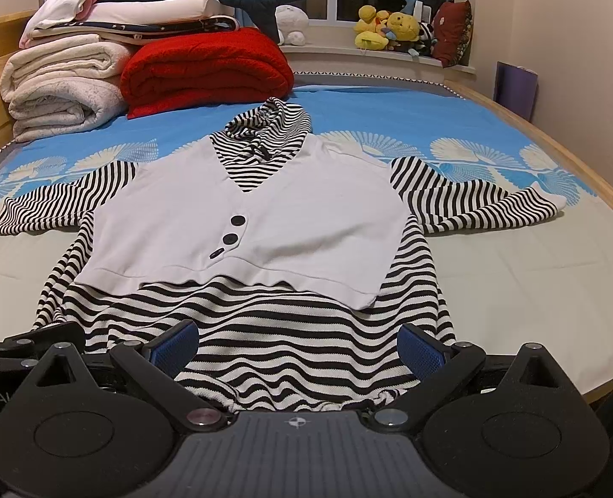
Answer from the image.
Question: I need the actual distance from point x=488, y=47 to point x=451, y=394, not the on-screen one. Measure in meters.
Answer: Close to 1.82 m.

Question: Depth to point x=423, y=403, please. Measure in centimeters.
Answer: It's about 6 cm away.

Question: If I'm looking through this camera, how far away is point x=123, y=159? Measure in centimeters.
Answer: Approximately 66 cm.

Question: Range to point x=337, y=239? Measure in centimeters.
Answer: About 37 cm from the camera.

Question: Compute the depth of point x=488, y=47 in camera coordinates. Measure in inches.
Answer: About 47 in from the camera.

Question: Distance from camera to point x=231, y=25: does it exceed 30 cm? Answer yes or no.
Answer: yes

